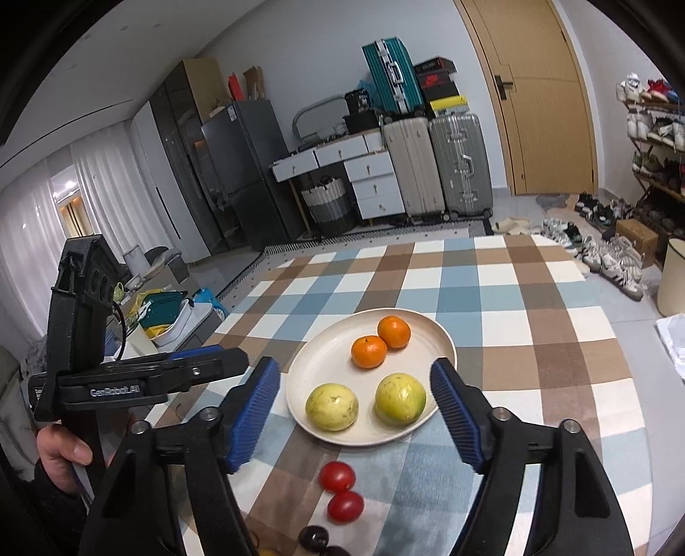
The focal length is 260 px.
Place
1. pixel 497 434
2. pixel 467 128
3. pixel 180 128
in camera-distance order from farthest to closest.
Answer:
pixel 180 128, pixel 467 128, pixel 497 434

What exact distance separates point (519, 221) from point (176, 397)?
1761 millimetres

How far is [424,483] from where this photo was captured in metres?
0.18

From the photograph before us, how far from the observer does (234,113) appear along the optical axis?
1.63 metres

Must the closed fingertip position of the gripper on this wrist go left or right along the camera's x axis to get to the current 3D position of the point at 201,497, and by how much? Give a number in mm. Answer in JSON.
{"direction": "left", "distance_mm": 40}

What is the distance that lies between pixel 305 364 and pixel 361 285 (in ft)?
0.66

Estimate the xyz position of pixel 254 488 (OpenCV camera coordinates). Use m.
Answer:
(-0.106, 0.202, 0.208)

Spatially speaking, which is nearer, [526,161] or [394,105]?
[394,105]

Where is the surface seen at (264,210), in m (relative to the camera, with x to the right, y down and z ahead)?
(-0.813, -0.777, 2.180)

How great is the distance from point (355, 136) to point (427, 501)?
76.46 inches

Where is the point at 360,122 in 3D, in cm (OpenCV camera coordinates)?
(4.1, -122.7, 156.7)

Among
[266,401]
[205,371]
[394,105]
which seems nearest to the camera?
[266,401]

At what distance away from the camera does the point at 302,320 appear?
445 mm

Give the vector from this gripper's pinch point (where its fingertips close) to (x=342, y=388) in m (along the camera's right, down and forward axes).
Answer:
(-0.013, 0.053, 0.114)

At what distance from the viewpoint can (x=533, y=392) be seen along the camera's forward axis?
8.31 inches

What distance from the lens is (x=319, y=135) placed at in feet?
6.63

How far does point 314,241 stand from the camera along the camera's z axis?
2.19m

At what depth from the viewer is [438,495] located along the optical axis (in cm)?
16.7

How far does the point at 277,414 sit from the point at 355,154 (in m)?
1.81

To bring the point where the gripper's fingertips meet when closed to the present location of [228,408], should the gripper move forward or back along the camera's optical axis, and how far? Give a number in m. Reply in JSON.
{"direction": "back", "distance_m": 0.048}

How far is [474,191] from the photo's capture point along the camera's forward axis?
5.015 feet

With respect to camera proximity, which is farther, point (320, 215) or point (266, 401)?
point (320, 215)

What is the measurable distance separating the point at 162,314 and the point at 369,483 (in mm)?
887

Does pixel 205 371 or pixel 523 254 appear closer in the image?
pixel 205 371

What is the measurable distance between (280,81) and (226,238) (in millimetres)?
1828

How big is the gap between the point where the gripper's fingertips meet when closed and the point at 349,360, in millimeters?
205

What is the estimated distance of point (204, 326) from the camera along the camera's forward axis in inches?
31.80
